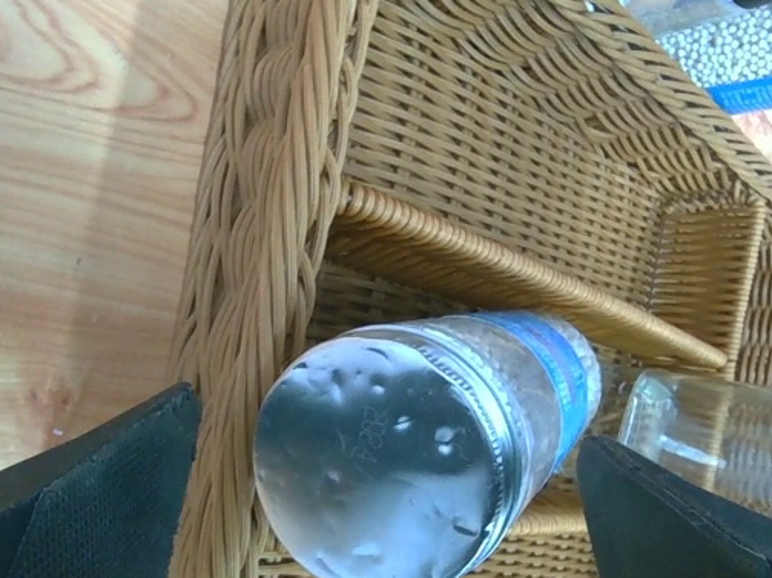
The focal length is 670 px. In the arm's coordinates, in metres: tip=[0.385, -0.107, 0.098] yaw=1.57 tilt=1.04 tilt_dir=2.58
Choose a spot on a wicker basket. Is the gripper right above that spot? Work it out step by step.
Wicker basket: at (476, 157)
Where the gripper would land: (387, 438)
Error right in the picture ≈ 0.110 m
Error up in the picture ≈ 0.094 m
Picture right, in the arm's axes = (cos(yaw), sin(yaw)) = (cos(1.57), sin(1.57)) = (0.001, 1.000)
Picture up, in the arm's axes = (-sin(yaw), cos(yaw)) = (-1.000, 0.001)
Move = error right * picture right + error up * picture up = 0.110 * (0.001, 1.000) + 0.094 * (-1.000, 0.001) = (-0.094, 0.110) m
Target = tip + move = (0.385, -0.107) + (-0.094, 0.110) = (0.291, 0.003) m
Length of the move = sqrt((-0.094)^2 + 0.110^2) = 0.145 m
Lined up (within 0.02 m)? 0.145 >= 0.02, so no
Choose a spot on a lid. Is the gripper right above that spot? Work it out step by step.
Lid: at (381, 449)
Where the gripper would land: (387, 438)
Error right in the picture ≈ -0.013 m
Error up in the picture ≈ 0.001 m
Picture right, in the arm's axes = (cos(yaw), sin(yaw)) = (cos(1.57), sin(1.57)) = (0.001, 1.000)
Picture up, in the arm's axes = (-sin(yaw), cos(yaw)) = (-1.000, 0.001)
Move = error right * picture right + error up * picture up = -0.013 * (0.001, 1.000) + 0.001 * (-1.000, 0.001) = (-0.001, -0.013) m
Target = tip + move = (0.385, -0.107) + (-0.001, -0.013) = (0.384, -0.120) m
Length of the move = sqrt((-0.001)^2 + (-0.013)^2) = 0.013 m
Lined up (within 0.02 m)? 0.013 < 0.02, so yes
